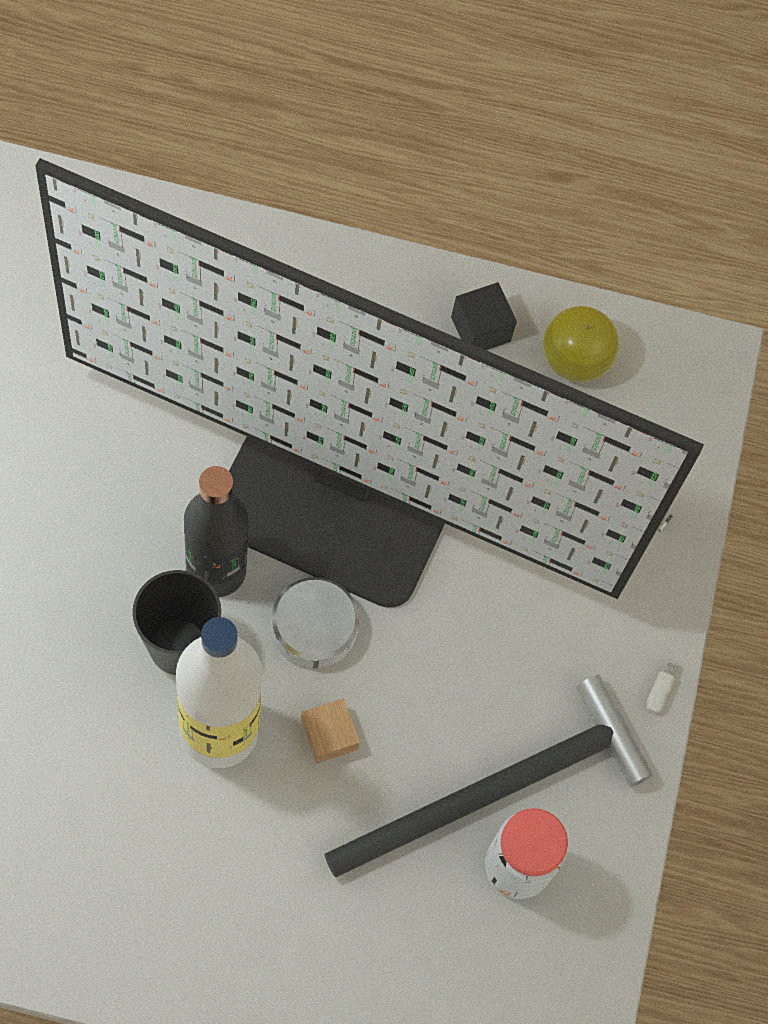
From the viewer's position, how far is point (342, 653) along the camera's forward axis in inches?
77.66

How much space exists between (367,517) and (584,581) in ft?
0.765

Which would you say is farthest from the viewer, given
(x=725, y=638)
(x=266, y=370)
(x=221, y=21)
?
(x=221, y=21)

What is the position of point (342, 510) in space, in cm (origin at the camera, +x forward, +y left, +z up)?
(204.2, 4.2, 0.2)

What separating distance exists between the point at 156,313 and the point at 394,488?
293 millimetres

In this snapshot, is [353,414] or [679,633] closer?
[353,414]

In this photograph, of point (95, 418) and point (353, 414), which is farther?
point (95, 418)

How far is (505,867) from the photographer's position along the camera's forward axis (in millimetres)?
1838

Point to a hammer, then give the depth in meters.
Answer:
(507,781), 1.938 meters

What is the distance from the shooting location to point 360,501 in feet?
6.717

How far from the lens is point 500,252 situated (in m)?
2.998

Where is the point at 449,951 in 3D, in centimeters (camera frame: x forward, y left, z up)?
(190.1, -6.1, -41.0)

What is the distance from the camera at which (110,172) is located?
2173 mm

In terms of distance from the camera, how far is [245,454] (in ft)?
6.747

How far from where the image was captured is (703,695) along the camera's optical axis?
2.774 m

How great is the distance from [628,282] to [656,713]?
114.0 cm

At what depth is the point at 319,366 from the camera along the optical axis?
1784mm

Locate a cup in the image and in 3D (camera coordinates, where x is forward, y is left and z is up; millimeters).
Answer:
(173,614), at (1980, 205, -100)

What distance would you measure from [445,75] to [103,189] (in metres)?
1.521
